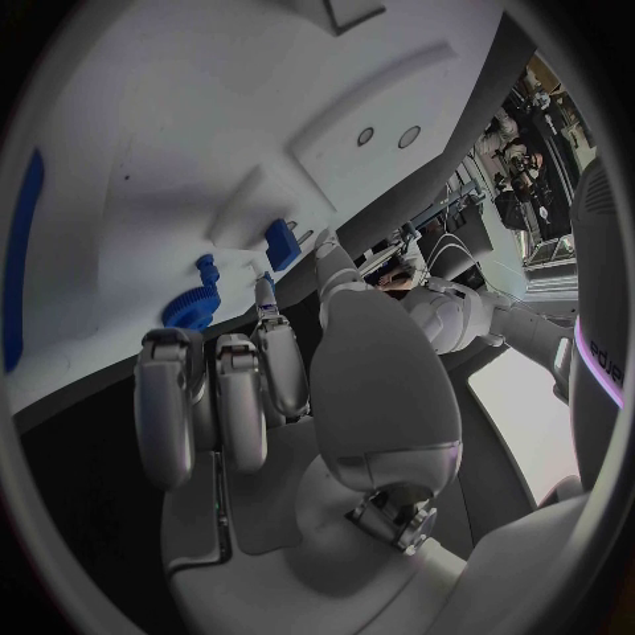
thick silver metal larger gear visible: nope
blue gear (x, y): 192,298
